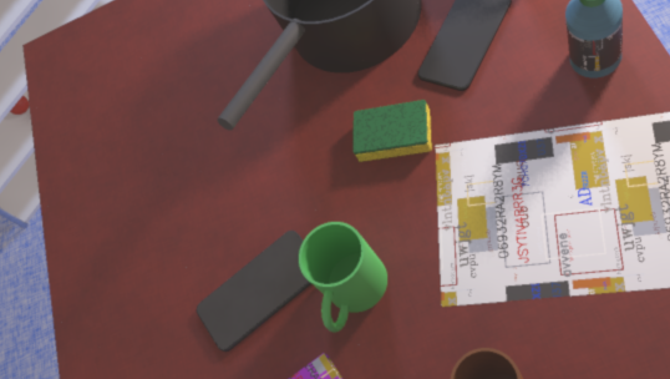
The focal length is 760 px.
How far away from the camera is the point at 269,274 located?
94.1 centimetres

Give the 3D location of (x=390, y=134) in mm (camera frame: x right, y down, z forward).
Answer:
(69, -69, 950)

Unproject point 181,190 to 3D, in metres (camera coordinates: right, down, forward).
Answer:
(-0.212, 0.001, 1.053)

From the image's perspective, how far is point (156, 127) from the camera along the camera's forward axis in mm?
1117

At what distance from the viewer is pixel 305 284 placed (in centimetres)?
92.0

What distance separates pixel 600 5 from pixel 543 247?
274 mm

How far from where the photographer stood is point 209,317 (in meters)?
0.943

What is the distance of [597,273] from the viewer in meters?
0.818

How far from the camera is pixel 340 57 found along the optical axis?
3.328ft

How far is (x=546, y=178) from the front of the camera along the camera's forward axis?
885 mm

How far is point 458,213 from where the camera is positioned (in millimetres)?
902

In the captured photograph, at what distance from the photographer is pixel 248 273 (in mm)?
952

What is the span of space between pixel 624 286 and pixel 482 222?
0.173 meters

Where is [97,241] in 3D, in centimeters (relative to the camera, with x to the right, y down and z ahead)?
(-32.8, 7.2, 106.2)
